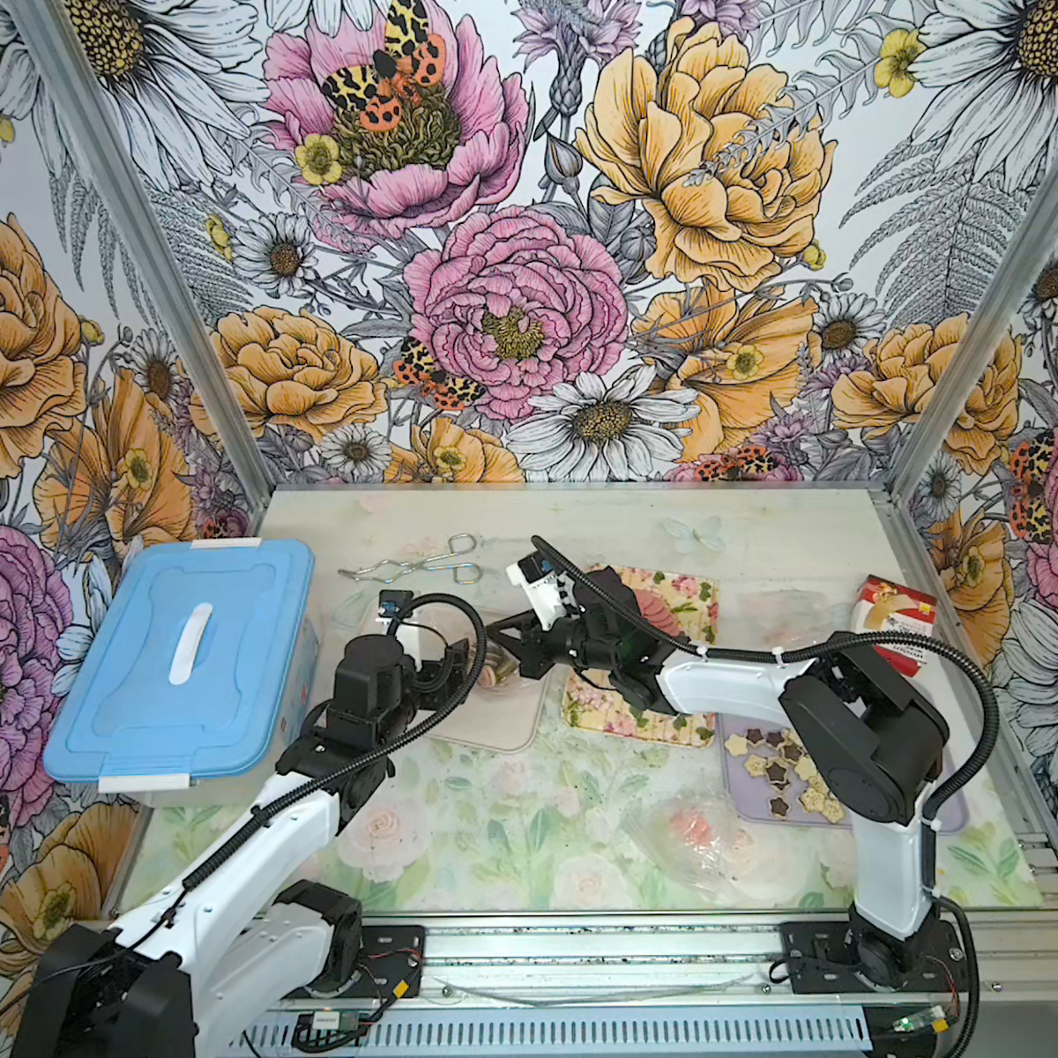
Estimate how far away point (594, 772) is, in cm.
90.0
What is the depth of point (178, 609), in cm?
84.8
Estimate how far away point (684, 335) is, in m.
1.049
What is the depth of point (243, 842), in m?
0.511
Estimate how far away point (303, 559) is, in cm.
90.5
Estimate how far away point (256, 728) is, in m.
0.746
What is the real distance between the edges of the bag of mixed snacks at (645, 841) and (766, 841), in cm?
15.7
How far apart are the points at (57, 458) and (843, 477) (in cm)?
122.9
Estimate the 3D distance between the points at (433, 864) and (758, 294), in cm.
90.8
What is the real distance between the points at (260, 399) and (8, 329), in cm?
44.0
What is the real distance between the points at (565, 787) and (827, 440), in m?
0.769
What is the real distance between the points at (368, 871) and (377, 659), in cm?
34.5
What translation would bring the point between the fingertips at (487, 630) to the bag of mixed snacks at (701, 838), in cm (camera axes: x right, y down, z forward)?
26.5, 24.0, -7.8
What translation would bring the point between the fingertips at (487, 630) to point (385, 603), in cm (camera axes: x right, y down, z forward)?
-9.3, -4.9, -15.9
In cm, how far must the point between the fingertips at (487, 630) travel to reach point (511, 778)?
20.2
